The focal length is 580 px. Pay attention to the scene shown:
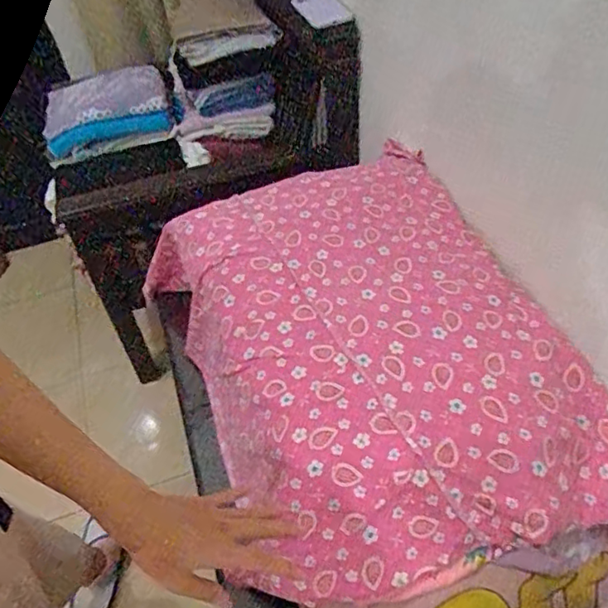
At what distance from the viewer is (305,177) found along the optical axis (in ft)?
3.31

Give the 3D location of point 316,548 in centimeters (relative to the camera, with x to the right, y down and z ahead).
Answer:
(1.4, 27.5, 64.6)

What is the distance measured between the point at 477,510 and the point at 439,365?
0.16 metres

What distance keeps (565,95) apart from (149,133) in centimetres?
112.2

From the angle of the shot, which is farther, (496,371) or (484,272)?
(484,272)

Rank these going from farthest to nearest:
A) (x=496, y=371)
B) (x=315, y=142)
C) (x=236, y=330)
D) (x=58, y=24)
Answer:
(x=58, y=24) → (x=315, y=142) → (x=236, y=330) → (x=496, y=371)

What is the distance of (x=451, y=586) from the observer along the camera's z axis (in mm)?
629

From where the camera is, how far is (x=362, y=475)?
0.63 m

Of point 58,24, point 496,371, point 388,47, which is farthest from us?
point 58,24

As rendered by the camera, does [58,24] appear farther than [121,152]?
Yes

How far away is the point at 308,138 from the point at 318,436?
100.6cm

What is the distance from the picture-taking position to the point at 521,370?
0.68 m

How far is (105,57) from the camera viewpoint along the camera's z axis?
5.434 ft

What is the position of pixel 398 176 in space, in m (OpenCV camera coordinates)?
(0.160, -0.218, 0.982)

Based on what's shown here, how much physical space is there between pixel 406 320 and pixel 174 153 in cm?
96.7

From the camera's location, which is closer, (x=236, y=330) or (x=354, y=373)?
(x=354, y=373)

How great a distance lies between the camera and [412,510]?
0.63 meters

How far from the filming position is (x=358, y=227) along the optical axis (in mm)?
876

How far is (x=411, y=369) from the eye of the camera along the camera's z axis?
68.3cm

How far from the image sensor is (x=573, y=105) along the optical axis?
62.5cm

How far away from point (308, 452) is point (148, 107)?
3.869ft

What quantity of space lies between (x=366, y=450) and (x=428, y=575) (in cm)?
15.0

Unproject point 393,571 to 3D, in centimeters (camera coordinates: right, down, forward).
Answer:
(9.7, 29.1, 62.5)
